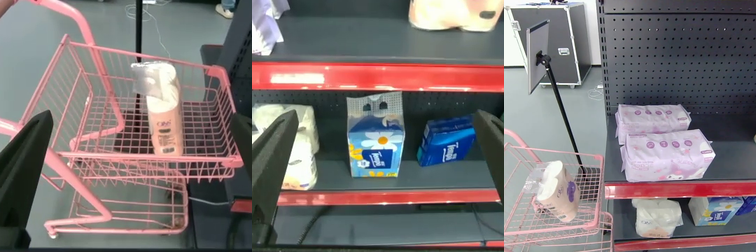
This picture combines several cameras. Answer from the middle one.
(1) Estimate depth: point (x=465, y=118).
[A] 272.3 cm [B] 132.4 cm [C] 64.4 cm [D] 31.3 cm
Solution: [C]
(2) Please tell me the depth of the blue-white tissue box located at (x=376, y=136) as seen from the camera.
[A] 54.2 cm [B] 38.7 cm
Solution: [A]
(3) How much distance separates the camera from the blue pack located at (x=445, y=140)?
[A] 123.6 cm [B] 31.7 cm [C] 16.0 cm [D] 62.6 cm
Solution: [D]
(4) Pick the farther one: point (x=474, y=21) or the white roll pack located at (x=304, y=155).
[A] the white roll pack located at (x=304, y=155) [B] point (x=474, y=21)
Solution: [A]
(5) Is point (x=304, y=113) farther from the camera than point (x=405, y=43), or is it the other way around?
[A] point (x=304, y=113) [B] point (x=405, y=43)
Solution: [A]
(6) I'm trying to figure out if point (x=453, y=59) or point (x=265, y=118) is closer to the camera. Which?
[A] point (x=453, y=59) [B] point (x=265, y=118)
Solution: [A]
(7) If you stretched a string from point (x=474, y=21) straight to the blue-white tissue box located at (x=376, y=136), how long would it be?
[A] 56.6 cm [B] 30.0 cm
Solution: [B]
